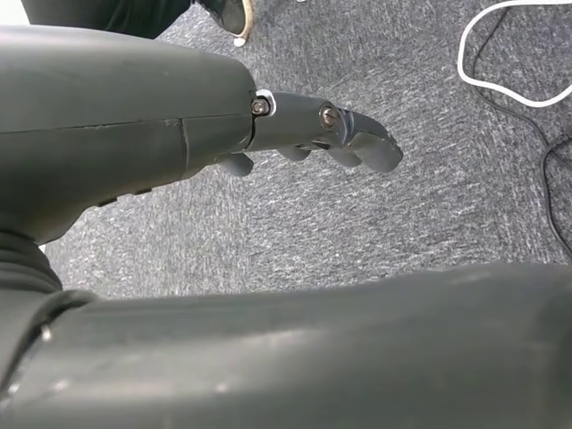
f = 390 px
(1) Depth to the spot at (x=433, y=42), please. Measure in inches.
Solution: 17.5 inches.
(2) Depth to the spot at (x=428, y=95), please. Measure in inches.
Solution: 17.4 inches.
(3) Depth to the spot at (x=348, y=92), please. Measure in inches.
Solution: 19.4 inches.
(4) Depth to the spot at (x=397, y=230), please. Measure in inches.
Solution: 17.5 inches.
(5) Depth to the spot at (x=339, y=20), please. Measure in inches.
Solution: 19.9 inches.
